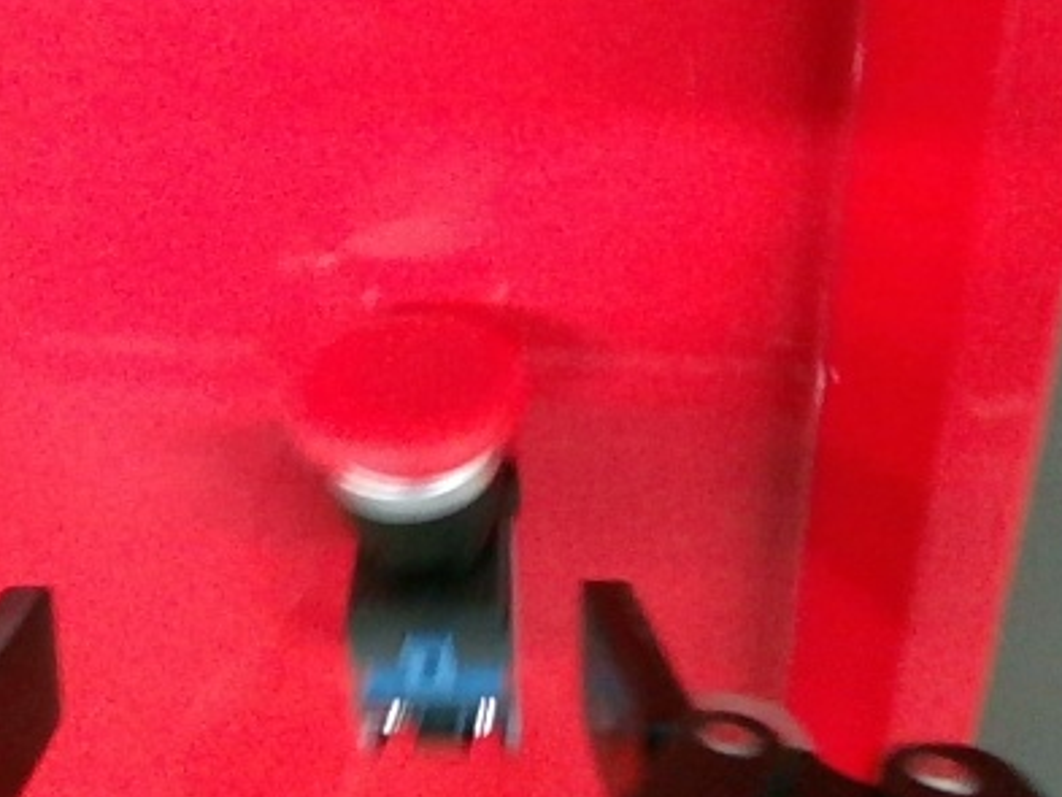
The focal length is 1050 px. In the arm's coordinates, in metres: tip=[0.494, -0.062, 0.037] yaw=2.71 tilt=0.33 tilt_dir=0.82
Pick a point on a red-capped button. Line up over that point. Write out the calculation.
Red-capped button: at (412, 393)
Where the gripper would land: (336, 591)
Offset right in the picture ≈ 0.012 m
Offset up in the picture ≈ 0.036 m
Picture right, in the arm's axes = (cos(yaw), sin(yaw)) = (cos(2.71), sin(2.71)) = (-0.908, 0.418)
Picture up, in the arm's axes = (-sin(yaw), cos(yaw)) = (-0.418, -0.908)
Move = offset right · picture right + offset up · picture up = 0.012 · (-0.908, 0.418) + 0.036 · (-0.418, -0.908) = (-0.026, -0.028) m
Target = tip + move = (0.494, -0.062) + (-0.026, -0.028) = (0.468, -0.090) m
Length of the move = √((-0.026)² + (-0.028)²) = 0.038 m
Lined up before moving (within 0.02 m)? 0.038 ≥ 0.02, so no
